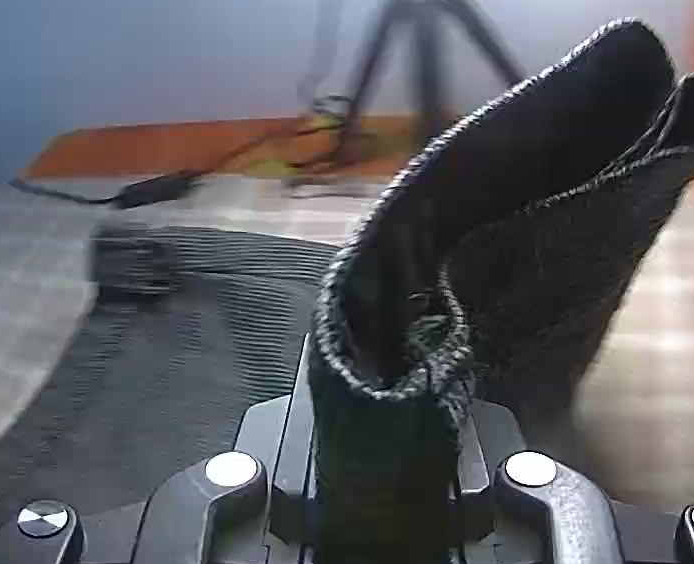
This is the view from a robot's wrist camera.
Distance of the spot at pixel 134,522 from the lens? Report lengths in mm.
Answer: around 77 mm
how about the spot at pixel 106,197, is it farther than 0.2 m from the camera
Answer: yes
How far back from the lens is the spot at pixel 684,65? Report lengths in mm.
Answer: around 382 mm
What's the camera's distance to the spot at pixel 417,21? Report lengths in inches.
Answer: around 13.2 in
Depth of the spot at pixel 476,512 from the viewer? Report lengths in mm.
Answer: around 78 mm
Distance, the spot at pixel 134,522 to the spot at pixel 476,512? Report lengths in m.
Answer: around 0.046 m
